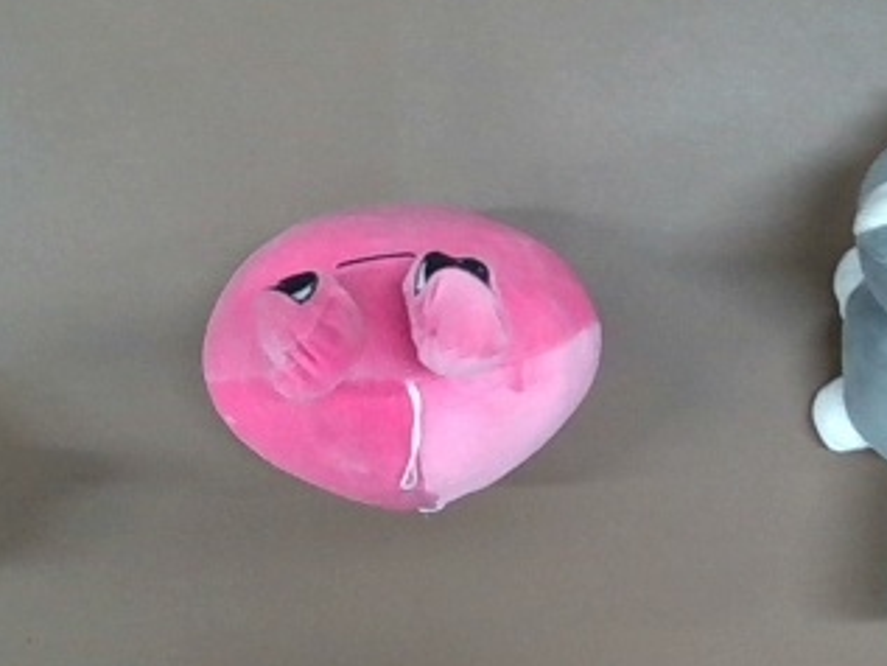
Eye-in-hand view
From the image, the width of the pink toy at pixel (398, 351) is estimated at 167 millimetres.
